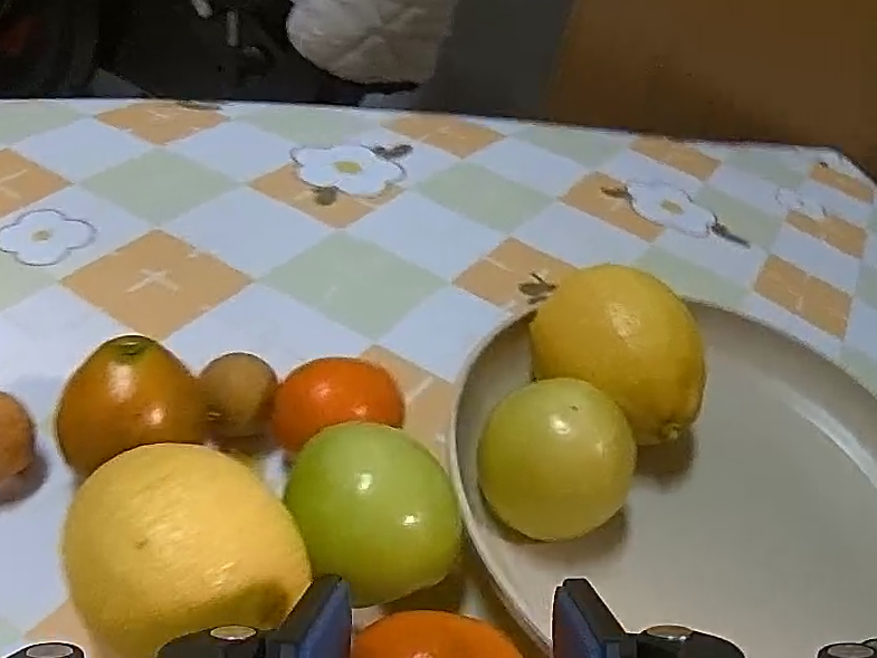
If you average the pixel positions of the green apple and the yellow-green fruit at column 558, row 460, is the result to the left or right of the green apple?
(A) right
(B) left
Answer: (A)
Starting above the big yellow fruit at column 183, row 544, does the gripper need to move right in the image to reach the yellow-green fruit at column 558, row 460?
(A) no
(B) yes
Answer: (B)
Turn the image upside down: which of the lemon or the big yellow fruit at column 183, row 544 would now appear lower?
(A) the lemon
(B) the big yellow fruit
Answer: (A)
Would someone who claims the beige plate at column 826, row 539 lies right of the image centre be mistaken?
(A) no
(B) yes
Answer: (A)
Would nudging the camera rightward bring the lemon closer to the middle of the view?
(A) no
(B) yes
Answer: (B)
Using a camera frame where z increases straight out from the lens, is the z value of the big yellow fruit at column 183, row 544 larger than that of the lemon?
(A) yes
(B) no
Answer: (B)
